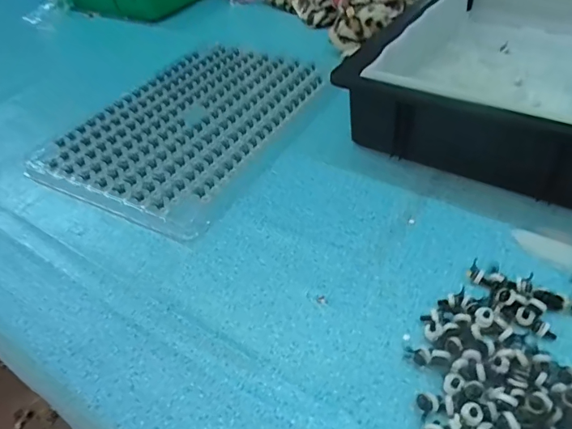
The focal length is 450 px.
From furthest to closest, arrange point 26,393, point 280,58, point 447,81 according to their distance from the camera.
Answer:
point 26,393, point 280,58, point 447,81

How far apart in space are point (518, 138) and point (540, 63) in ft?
0.925

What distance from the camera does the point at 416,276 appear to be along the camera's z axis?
38.8cm

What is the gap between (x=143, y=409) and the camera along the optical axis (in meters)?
0.320

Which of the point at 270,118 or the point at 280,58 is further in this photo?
the point at 280,58

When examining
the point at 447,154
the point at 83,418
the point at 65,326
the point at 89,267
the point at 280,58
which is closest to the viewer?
the point at 83,418

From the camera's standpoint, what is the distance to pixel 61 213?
1.597 feet

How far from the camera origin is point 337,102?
60.3 centimetres

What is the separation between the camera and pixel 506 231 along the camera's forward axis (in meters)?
0.418

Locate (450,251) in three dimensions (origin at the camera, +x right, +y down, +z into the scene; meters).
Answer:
(0.147, 0.033, 0.405)

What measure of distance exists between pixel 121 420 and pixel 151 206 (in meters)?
0.218

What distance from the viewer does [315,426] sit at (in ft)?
0.977

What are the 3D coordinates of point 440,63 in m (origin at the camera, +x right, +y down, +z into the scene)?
(0.209, -0.204, 0.613)

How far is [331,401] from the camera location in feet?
1.021

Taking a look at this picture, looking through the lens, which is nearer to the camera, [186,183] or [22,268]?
[22,268]

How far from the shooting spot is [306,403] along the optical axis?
0.311 meters

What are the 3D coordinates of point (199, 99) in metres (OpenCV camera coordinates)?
(-0.121, -0.162, 0.637)

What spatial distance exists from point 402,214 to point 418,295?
0.098 metres

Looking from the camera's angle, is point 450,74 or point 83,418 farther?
point 450,74

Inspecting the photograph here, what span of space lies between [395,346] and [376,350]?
15 mm

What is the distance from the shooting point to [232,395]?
1.051ft

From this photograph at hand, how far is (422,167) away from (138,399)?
1.165ft

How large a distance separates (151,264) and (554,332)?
33.9 cm
